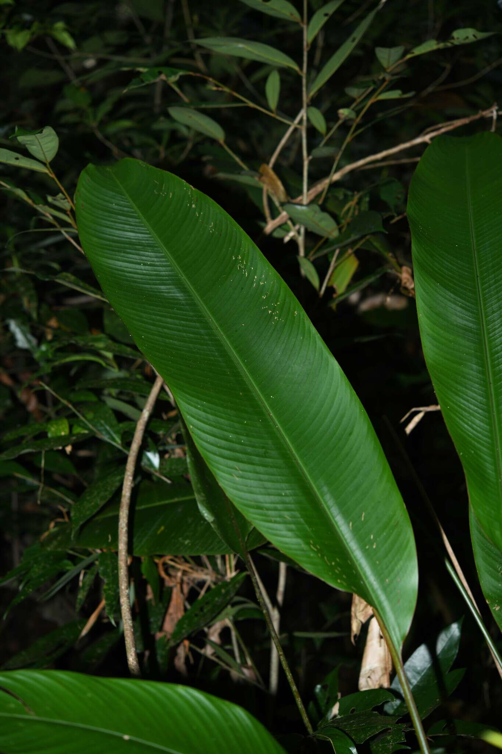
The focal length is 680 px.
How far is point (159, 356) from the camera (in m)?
0.481
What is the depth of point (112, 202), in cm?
52.1
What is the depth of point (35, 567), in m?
0.716
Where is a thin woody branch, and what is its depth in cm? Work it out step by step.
Position in the image: (125, 528)
Endpoints: (130, 671), (159, 374)
Size in the image = √((159 − 130)² + (671 − 374)²) = 298 px
True size ≈ 26.0 cm
Distance from the camera = focal length × true size ÷ size in the image = 680 × 26.0 ÷ 298 = 59.3 cm
